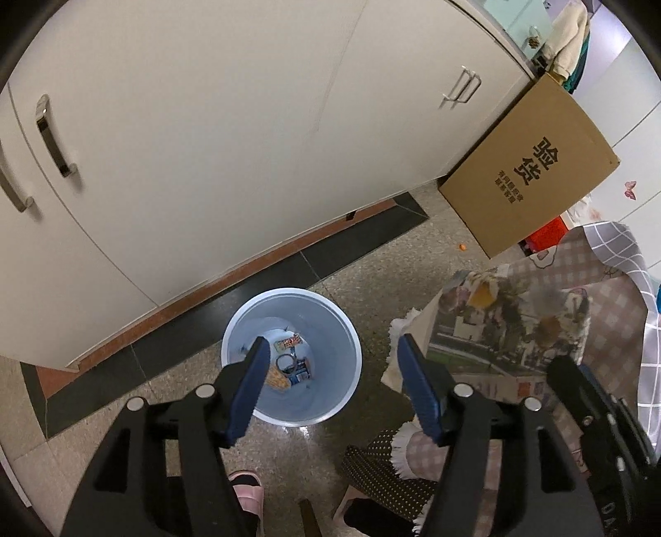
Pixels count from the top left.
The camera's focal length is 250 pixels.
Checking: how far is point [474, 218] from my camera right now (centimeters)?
Roughly 105.3 centimeters.
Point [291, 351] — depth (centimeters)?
Roughly 62.7 centimeters.
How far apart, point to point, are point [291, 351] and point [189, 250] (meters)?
Roughly 0.354 meters.
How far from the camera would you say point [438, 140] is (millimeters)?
Roughly 662 millimeters.
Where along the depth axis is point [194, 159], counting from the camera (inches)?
Roughly 10.5 inches.
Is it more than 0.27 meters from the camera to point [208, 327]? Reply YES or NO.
YES.
